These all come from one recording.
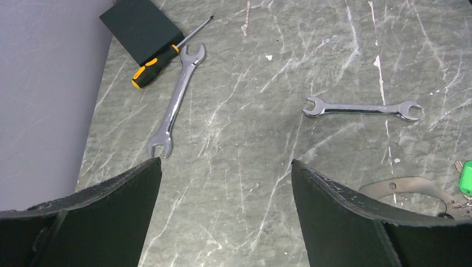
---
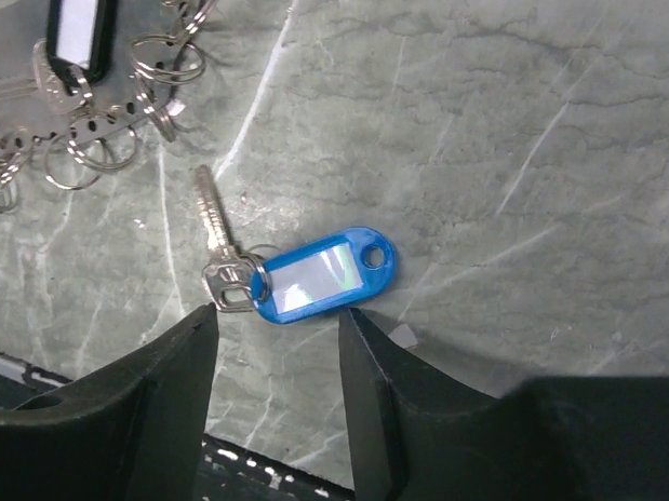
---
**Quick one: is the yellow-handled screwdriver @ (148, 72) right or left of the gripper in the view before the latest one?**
left

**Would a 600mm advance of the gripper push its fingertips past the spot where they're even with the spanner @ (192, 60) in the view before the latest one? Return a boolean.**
true

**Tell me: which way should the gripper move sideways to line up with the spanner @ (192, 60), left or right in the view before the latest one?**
left

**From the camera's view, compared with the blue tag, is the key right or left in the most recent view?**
left

